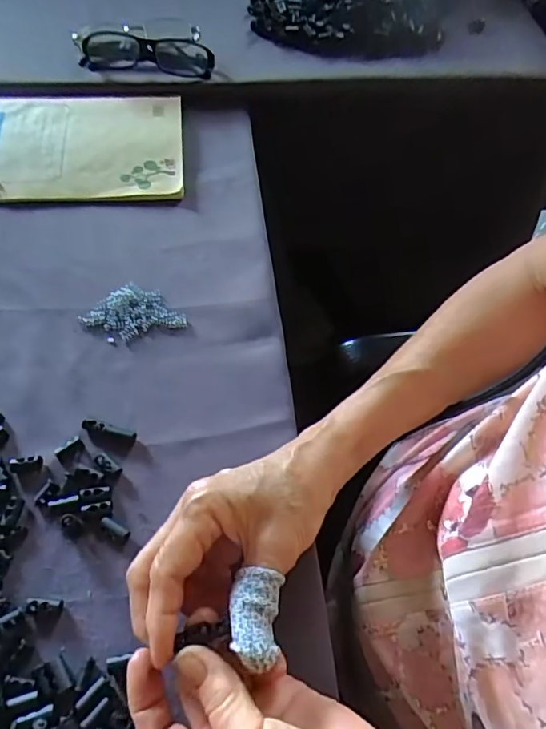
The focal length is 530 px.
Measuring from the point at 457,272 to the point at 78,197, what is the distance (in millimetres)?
553

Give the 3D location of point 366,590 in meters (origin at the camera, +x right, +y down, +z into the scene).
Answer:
(0.055, 0.134, 0.314)

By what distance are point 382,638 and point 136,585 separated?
0.472 feet

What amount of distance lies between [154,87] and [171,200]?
0.517ft

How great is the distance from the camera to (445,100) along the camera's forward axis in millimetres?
577

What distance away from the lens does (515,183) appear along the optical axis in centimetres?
67.0

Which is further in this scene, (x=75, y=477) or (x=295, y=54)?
(x=295, y=54)

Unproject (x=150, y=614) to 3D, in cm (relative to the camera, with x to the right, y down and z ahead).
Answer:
(-5.7, 11.6, 24.5)

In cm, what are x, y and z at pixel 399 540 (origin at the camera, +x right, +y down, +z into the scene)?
(7.5, 10.5, 31.5)

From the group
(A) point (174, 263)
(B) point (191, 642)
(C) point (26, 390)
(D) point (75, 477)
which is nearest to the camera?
(B) point (191, 642)

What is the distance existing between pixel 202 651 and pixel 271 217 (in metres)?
0.62

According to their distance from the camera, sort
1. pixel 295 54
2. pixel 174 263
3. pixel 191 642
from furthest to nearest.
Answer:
pixel 295 54 > pixel 174 263 > pixel 191 642

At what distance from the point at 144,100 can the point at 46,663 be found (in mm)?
504

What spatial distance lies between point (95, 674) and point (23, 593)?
6.3 centimetres

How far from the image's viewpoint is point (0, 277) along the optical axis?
422 millimetres

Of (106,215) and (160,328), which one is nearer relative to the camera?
(160,328)

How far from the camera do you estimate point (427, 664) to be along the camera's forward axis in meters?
0.29

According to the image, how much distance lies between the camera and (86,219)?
0.46 metres

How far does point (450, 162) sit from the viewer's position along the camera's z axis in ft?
1.99

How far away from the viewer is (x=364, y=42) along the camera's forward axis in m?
0.60

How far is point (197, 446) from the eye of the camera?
0.35m

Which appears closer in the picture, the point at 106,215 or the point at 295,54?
the point at 106,215

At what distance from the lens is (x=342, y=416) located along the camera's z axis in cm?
31.0
